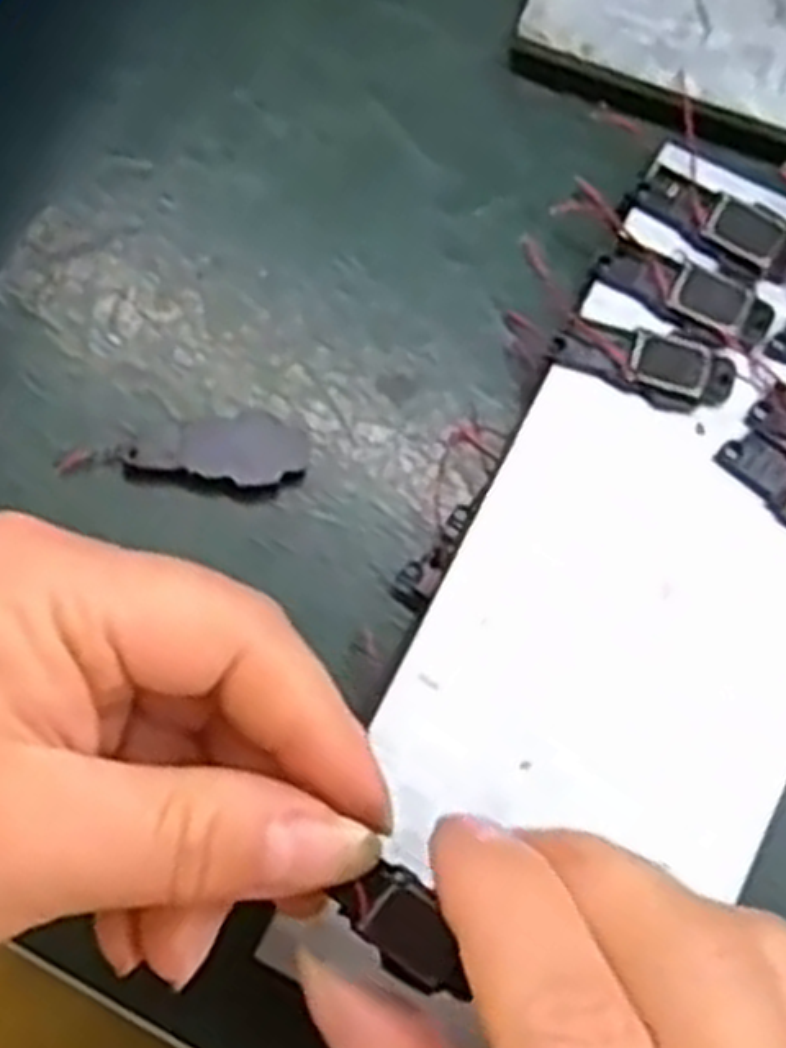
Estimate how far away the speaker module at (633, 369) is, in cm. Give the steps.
Opposite edges: (559, 333), (731, 391)
True size ~ 3.9 cm
Size in pixels = sqrt((731 - 559)**2 + (391 - 333)**2) = 182 px
Focal length ~ 1280 px
Depth = focal length * true size / size in pixels = 1280 * 3.9 / 182 = 27.4 cm
